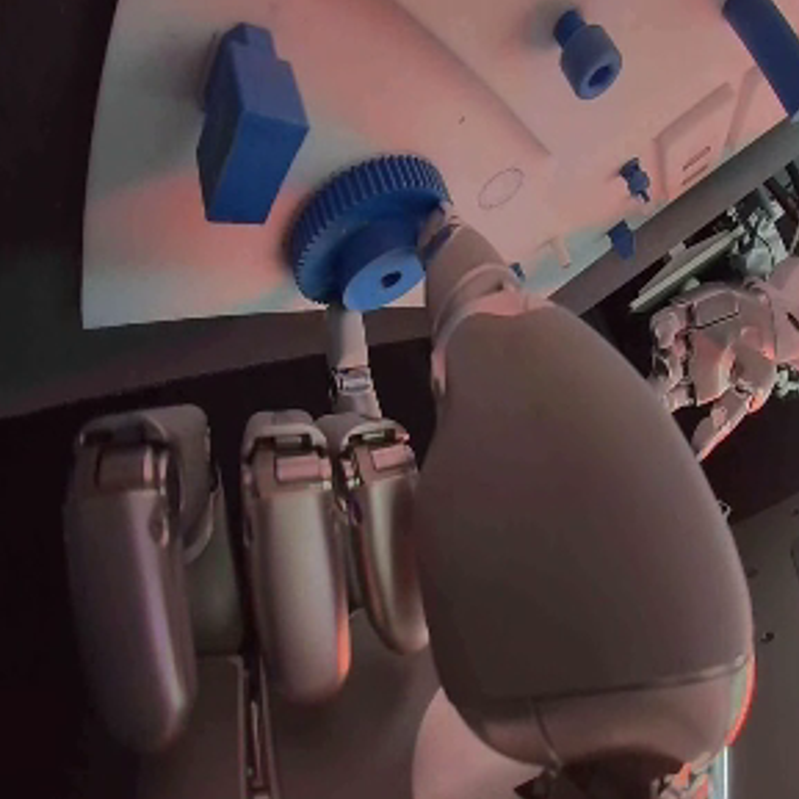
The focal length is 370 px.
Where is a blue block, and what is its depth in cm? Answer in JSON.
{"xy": [250, 120], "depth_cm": 4.7}
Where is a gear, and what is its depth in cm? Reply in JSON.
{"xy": [369, 228], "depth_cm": 11.3}
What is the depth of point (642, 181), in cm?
18.8
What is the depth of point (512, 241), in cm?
21.4
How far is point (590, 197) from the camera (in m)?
0.212
